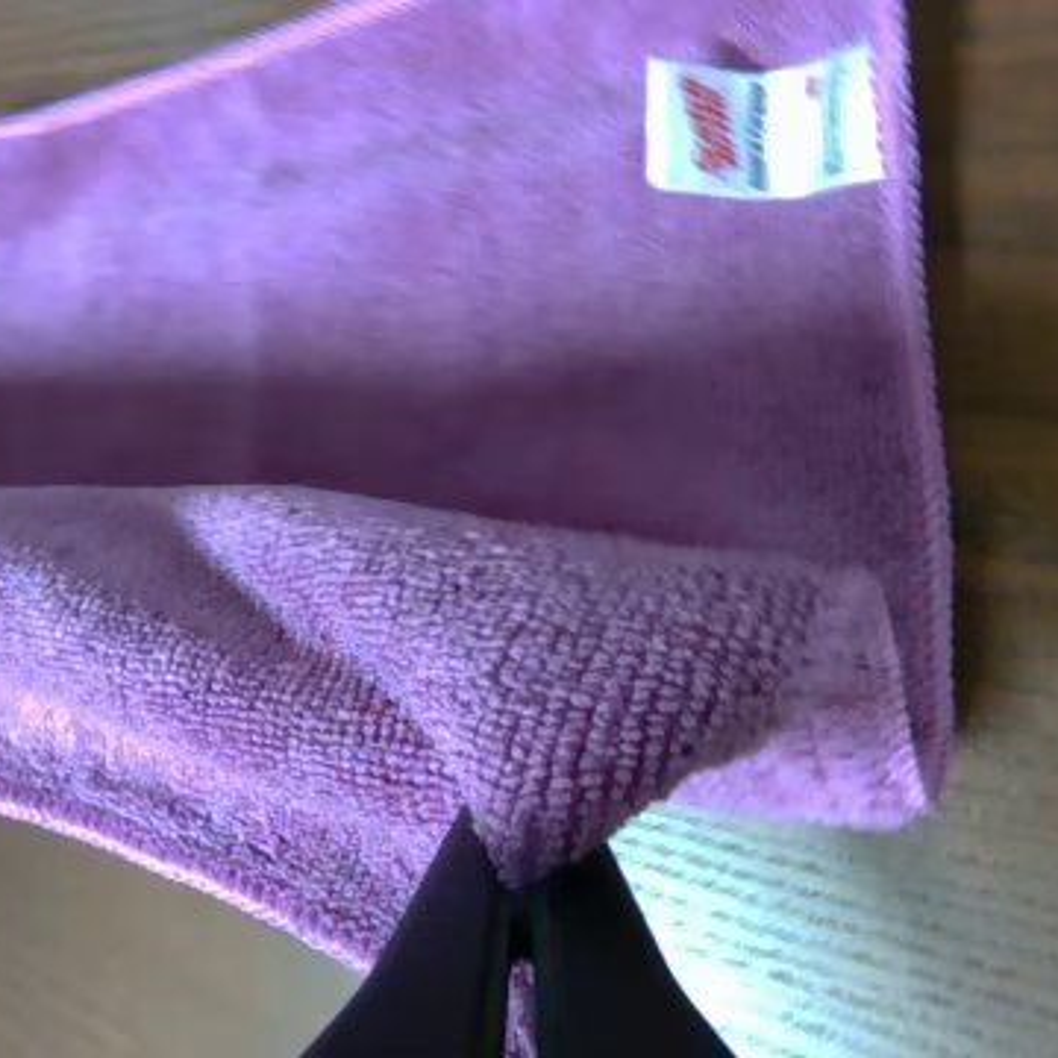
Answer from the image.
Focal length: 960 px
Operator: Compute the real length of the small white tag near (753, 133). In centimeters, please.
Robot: 3.8 centimeters
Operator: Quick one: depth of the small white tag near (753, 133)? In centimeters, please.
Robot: 15.7 centimeters
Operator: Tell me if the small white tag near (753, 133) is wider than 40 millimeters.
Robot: nope
